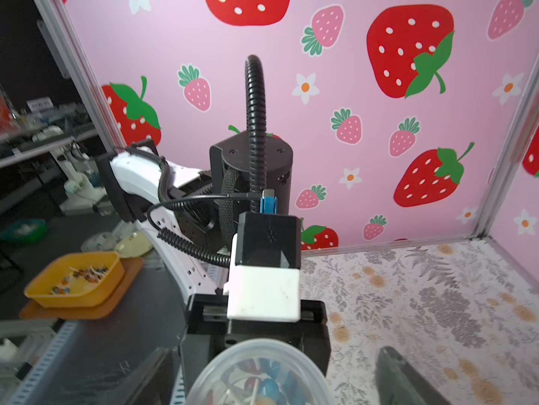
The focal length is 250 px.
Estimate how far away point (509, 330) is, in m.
0.539
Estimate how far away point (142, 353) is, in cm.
60.1
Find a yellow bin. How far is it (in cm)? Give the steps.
Location: (89, 293)
Opposite edges: (30, 282), (122, 278)
Span in pixels = √((122 - 30)² + (282 - 278)²) = 92 px
Real span ≈ 26.3 cm
Distance from the camera = focal length · real span / span in pixels = 250 · 26.3 / 92 = 71.5 cm
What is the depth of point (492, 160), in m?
0.685
